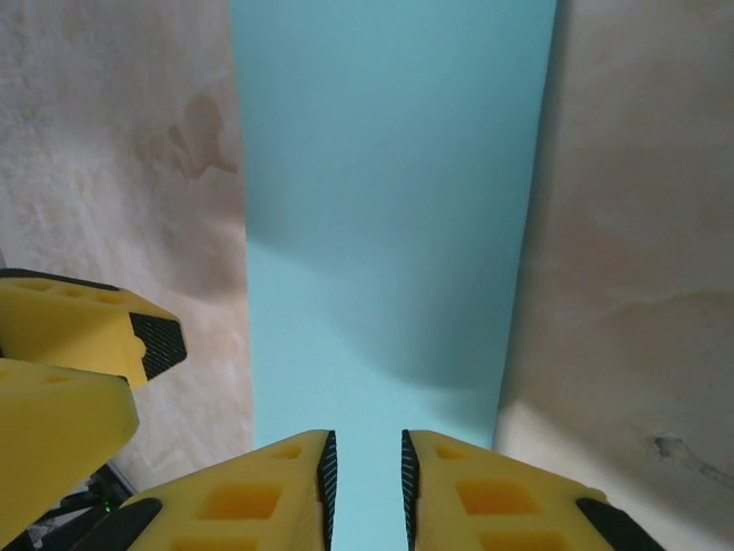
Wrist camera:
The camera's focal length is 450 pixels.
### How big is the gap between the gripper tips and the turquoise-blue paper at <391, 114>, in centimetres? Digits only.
7.3

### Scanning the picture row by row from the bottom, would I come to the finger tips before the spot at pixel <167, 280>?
yes

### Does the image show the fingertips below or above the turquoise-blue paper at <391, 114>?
below

